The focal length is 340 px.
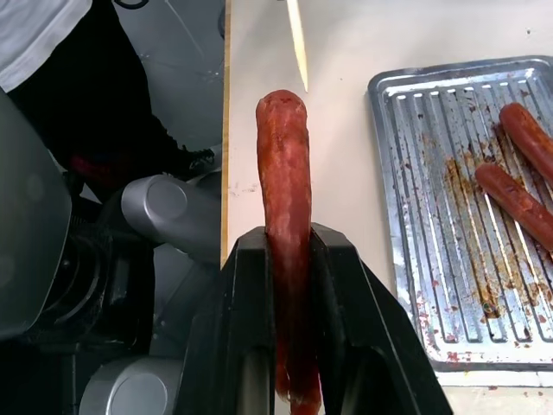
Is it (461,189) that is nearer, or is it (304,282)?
(304,282)

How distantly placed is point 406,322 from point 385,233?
18.3cm

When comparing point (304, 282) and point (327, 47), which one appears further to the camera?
point (327, 47)

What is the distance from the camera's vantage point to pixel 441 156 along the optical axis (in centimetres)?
24.3

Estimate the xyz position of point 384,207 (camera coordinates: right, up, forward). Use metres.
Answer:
(0.080, 0.000, 0.244)

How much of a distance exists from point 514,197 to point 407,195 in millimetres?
62

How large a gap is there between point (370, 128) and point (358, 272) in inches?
8.89

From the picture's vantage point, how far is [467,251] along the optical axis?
0.700 ft

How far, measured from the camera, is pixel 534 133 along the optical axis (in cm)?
21.7

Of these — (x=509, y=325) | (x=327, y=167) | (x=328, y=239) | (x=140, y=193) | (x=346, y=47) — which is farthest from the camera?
(x=140, y=193)

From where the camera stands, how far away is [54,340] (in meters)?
0.319

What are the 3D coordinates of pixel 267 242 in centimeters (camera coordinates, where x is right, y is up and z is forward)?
(-0.1, -0.9, 8.5)

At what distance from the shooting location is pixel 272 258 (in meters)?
0.084

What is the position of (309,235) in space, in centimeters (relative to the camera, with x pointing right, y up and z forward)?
(1.0, -0.7, 8.8)

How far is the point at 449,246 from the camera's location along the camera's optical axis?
0.216m

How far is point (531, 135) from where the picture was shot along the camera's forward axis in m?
0.217

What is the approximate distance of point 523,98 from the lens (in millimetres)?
246

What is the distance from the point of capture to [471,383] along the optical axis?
7.44 inches

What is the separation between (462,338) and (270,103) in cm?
18.4

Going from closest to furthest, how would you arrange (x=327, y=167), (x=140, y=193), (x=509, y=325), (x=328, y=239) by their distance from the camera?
(x=328, y=239), (x=509, y=325), (x=327, y=167), (x=140, y=193)

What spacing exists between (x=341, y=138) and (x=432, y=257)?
11.6cm

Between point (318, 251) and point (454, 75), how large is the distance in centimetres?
25.5

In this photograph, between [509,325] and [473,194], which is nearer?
[509,325]
